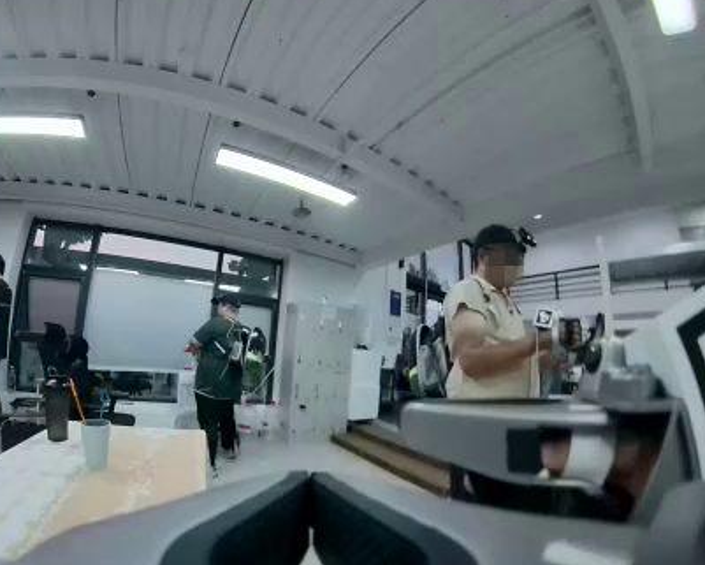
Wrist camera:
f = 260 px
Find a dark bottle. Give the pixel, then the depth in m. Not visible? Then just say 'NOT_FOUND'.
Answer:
(58,410), 0.43 meters
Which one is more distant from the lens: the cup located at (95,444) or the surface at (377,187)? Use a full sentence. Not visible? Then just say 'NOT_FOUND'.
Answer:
Between the cup located at (95,444) and the surface at (377,187), the greater distance from the camera belongs to the surface at (377,187).
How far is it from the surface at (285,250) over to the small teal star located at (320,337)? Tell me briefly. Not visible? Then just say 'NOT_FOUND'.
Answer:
NOT_FOUND
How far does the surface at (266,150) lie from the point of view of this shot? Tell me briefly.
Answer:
The surface at (266,150) is at a depth of 2.23 meters.
